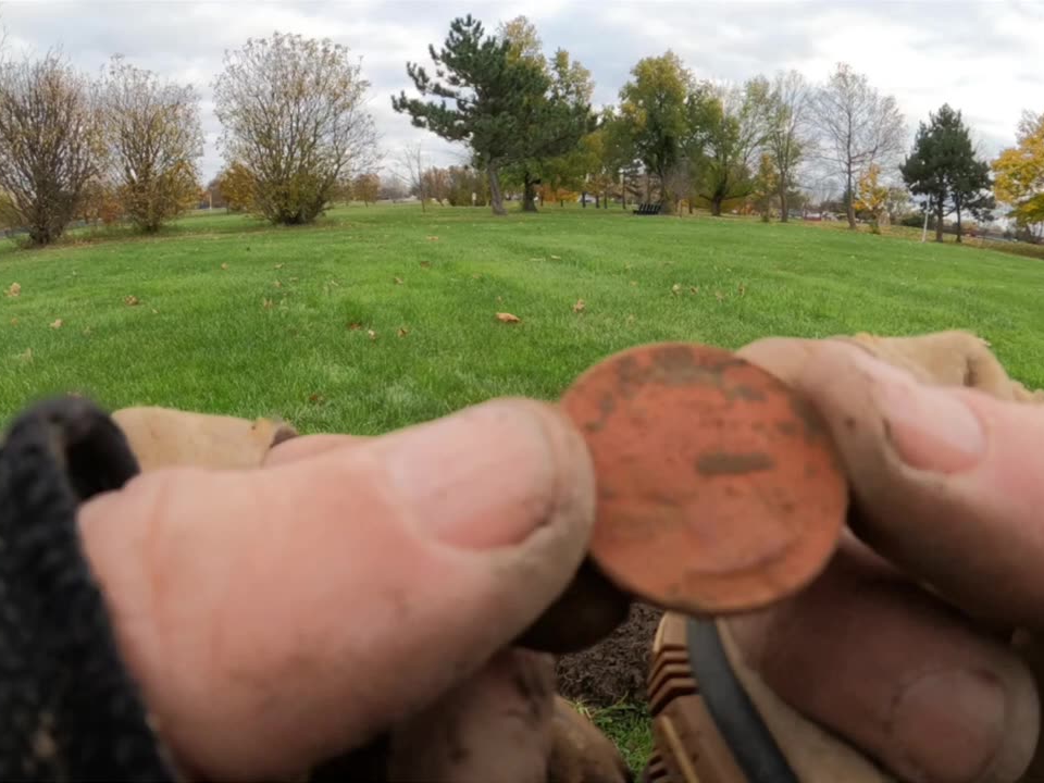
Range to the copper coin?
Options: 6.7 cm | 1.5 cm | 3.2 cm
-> 6.7 cm
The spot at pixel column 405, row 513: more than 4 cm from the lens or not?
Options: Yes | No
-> Yes
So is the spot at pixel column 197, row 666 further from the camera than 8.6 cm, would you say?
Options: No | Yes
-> No
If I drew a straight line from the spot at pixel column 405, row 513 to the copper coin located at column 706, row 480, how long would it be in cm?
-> 2.2 cm
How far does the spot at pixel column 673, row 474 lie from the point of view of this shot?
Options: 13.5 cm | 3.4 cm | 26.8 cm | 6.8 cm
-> 6.8 cm
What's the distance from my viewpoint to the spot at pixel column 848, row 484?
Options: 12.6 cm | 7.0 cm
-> 7.0 cm
